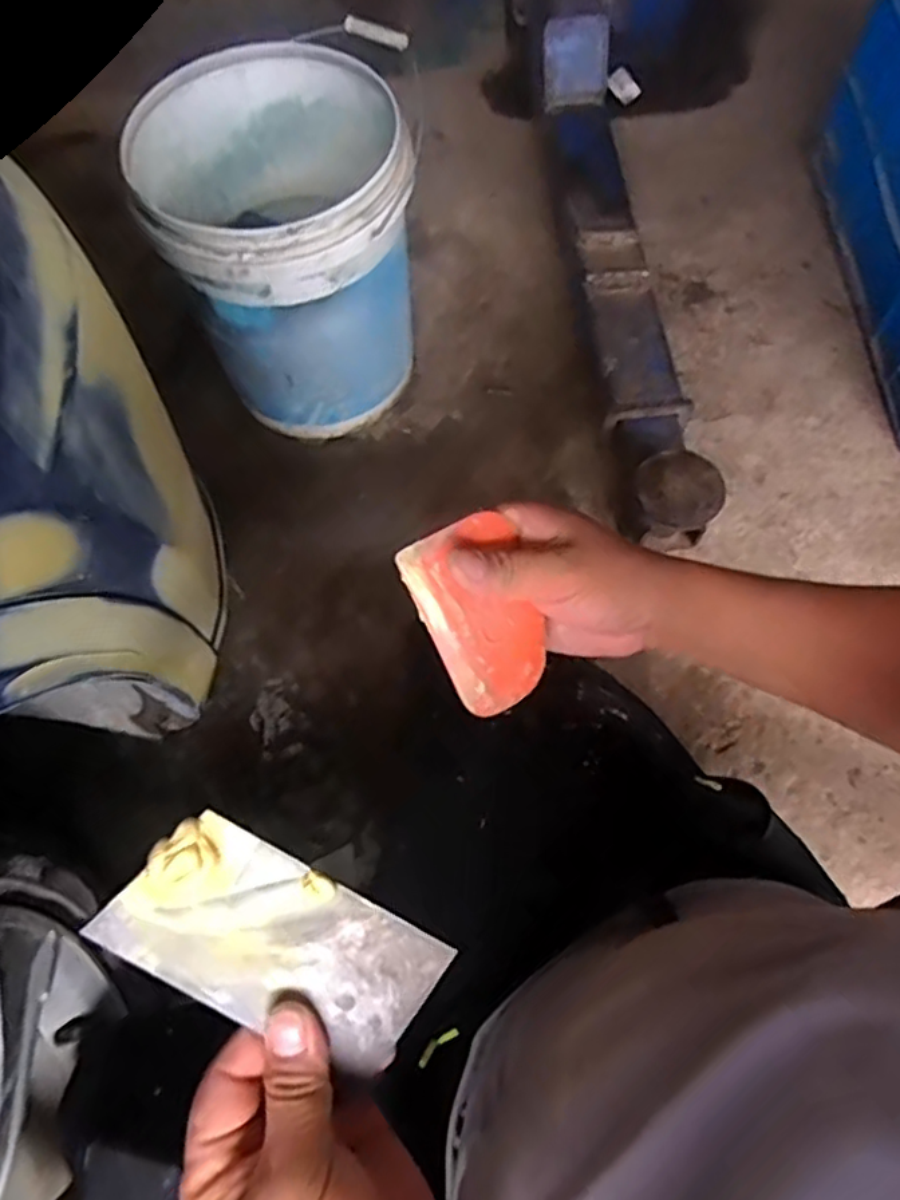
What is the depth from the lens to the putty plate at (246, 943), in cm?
29.7
